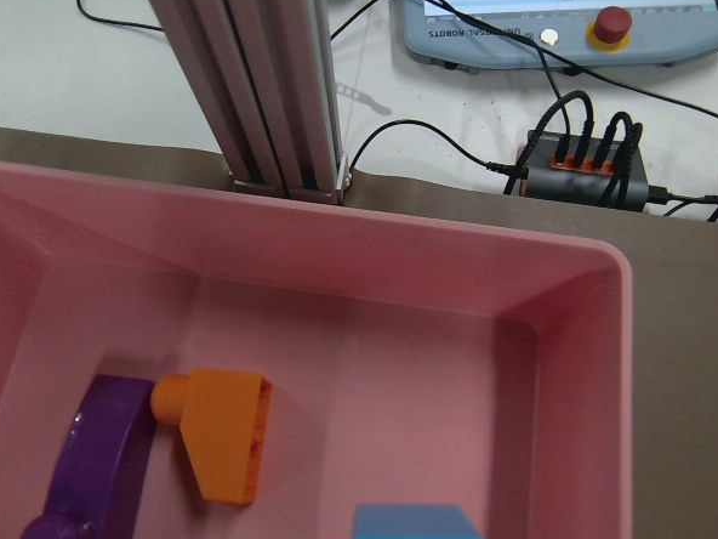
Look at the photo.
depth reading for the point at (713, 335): 32 centimeters
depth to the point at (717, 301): 33 centimeters
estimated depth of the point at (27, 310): 34 centimeters
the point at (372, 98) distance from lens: 52 centimeters
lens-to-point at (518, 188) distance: 47 centimeters
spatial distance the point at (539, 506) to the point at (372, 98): 37 centimeters
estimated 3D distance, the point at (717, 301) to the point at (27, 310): 41 centimeters
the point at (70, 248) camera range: 34 centimeters
